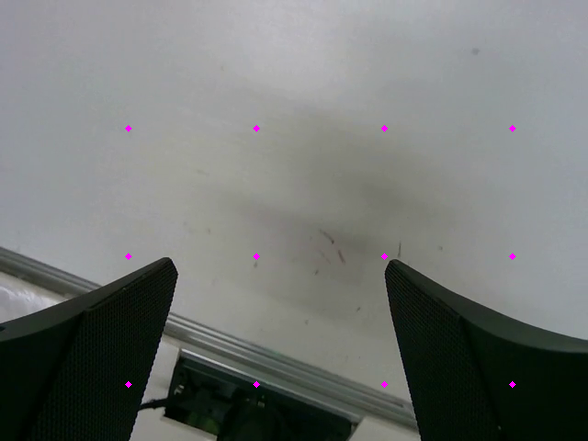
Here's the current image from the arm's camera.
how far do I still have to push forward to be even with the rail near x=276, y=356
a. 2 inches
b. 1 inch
a.
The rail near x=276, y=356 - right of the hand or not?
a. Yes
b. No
b.
